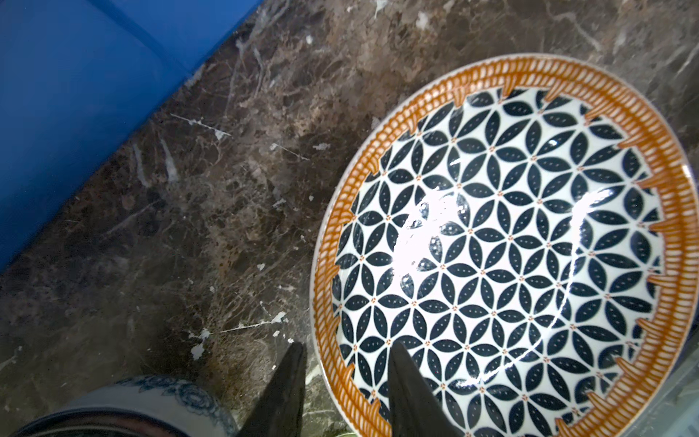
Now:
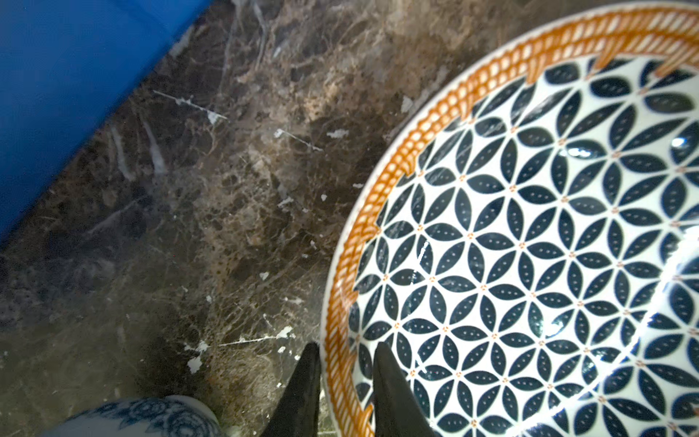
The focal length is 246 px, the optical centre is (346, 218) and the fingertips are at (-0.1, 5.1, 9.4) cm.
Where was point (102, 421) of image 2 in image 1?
[123, 388]
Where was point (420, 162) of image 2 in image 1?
[383, 164]
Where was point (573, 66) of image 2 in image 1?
[487, 94]
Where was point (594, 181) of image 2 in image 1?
[521, 179]
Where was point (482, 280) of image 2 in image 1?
[441, 260]
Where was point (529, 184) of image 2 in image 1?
[471, 182]
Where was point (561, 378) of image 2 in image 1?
[513, 343]
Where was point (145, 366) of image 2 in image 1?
[152, 355]
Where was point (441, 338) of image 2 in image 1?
[411, 312]
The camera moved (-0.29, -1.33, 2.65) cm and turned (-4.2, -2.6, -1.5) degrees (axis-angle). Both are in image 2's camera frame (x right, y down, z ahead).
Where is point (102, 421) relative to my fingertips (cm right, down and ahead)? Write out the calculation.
In image 1: (123, 388)
Lens distortion: small
Corrected for the turn = (123, 388) rotated by (4.2, 2.6, 1.5) degrees = (148, 352)
Shift in y = 352 − 421 = -69 px
Pixels from centre = 352 − 218 = 134 px
Depth = (focal length × move down − pixels from centre × move ahead) / shift = (246 × (-1.33) − 134 × 2.65) / (-69) = (-327.18 − 355.1) / (-69) = -682.28 / (-69) = 9.9 cm
Right of the camera ≈ -9.9 cm
Down from the camera ≈ 7.7 cm
Offset = (right, down, depth) − fingertips = (-9.9, 7.7, 9.9) − (-0.1, 5.1, 9.4) = (-9.8, 2.6, 0.5) cm
If I closed now, would that point be between the fingertips? no
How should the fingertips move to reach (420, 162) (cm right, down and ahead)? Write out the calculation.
In image 1: (383, 164)
Lens distortion: small
Corrected for the turn = (383, 164) rotated by (4.2, 2.6, 1.5) degrees = (397, 145)
Shift in x = 397 − 420 = -23 px
Pixels from centre = 397 − 346 = 51 px
Depth = (focal length × move right − pixels from centre × move ahead) / shift = (246 × (-0.29) − 51 × 2.65) / (-23) = (-71.34 − 135.15) / (-23) = -206.49 / (-23) = 9.0 cm
Right of the camera = (x − centre x) × depth / focal length = (420 − 346) × 9.0 / 246 = 2.7 cm
Down from the camera = (y − centre y) × depth / focal length = (162 − 218) × 9.0 / 246 = -2.0 cm
Offset = (right, down, depth) − fingertips = (2.7, -2.0, 9.0) − (-0.1, 5.1, 9.4) = (2.8, -7.1, -0.4) cm
If I closed now, would that point be between the fingertips? no
